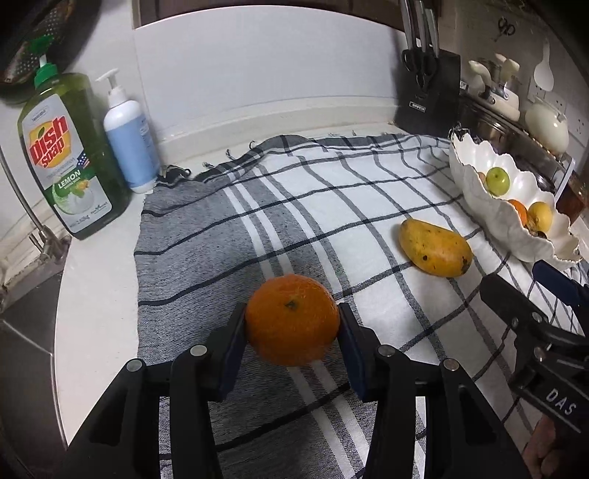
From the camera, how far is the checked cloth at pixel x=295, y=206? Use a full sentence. The camera is separated from the checked cloth at pixel x=295, y=206 by 23.8 cm.
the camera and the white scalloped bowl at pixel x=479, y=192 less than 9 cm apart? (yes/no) No
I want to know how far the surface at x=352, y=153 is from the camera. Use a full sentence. The distance from the camera to the surface at x=352, y=153 is 31.2 cm.
